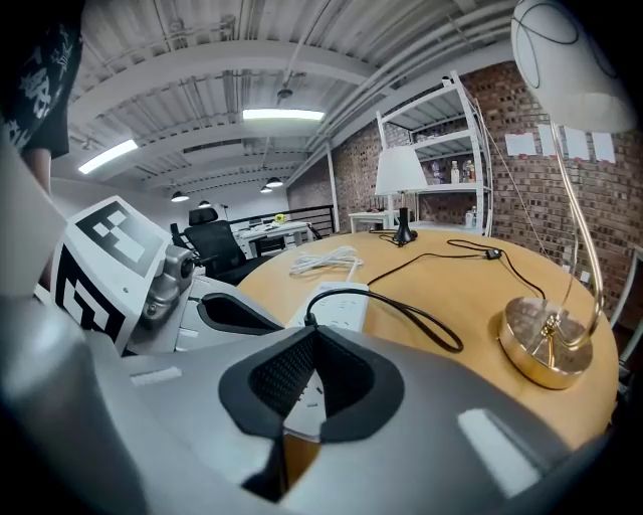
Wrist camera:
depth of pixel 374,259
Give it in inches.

16.5 inches

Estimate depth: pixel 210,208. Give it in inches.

49.9 inches

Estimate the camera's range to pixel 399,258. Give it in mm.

401 millimetres

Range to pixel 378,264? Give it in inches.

15.0 inches

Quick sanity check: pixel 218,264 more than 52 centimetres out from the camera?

yes

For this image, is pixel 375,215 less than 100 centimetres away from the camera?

no

